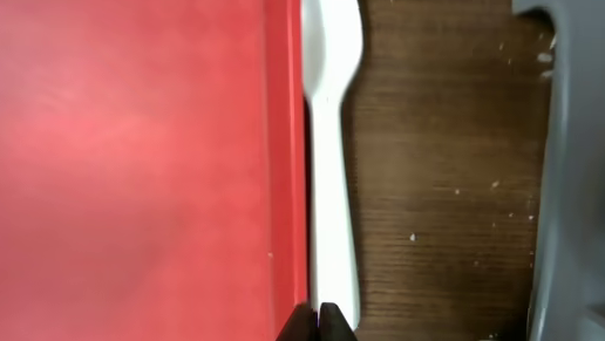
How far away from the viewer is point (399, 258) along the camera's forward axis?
170mm

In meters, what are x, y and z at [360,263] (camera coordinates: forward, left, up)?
(0.171, -0.026, -0.042)

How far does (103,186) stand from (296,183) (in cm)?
8.5

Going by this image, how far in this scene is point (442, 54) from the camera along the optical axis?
15.9cm

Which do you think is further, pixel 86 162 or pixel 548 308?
pixel 86 162

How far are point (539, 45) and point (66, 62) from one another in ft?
0.656

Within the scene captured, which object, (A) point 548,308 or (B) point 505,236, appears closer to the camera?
(A) point 548,308

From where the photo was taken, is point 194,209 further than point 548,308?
Yes

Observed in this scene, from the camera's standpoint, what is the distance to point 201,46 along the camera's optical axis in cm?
16.1

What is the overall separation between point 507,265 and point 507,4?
0.114 metres

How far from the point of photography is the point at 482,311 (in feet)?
0.563

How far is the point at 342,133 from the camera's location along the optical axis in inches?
6.48

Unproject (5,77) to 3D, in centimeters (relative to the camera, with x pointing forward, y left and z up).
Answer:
(16.5, 12.5, 3.9)

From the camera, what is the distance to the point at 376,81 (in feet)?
0.529

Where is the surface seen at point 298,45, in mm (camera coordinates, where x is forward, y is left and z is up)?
(151, 1, 49)

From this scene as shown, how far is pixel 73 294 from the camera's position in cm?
17.6

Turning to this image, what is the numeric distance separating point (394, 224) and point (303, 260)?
44 mm

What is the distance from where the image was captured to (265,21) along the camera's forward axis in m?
0.158

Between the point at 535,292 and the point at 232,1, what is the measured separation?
185 mm

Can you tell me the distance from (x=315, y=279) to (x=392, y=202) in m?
0.048

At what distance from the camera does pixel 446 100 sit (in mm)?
161
